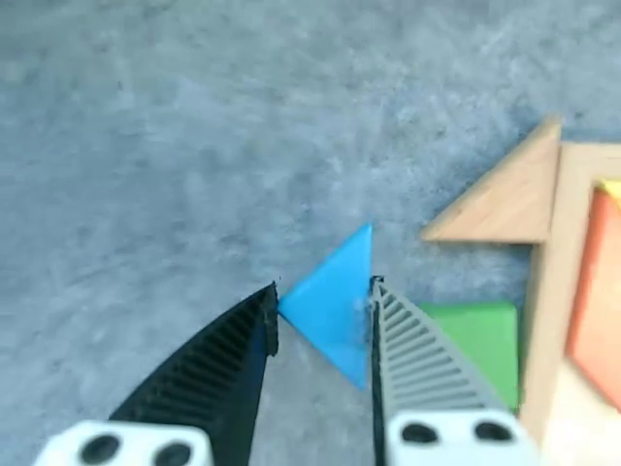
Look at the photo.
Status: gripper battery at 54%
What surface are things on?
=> A mottled gray-blue surface
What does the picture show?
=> A gripper's two ribbed fingers are around a blue triangular block, with other colored and wooden shapes to the right.
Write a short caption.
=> A robotic gripper picks among colorful shape blocks beside a wooden tray.
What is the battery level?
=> 54%
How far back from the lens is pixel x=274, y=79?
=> about 12.3 cm
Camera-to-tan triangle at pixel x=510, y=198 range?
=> about 11.8 cm
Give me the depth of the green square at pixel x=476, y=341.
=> about 13.0 cm
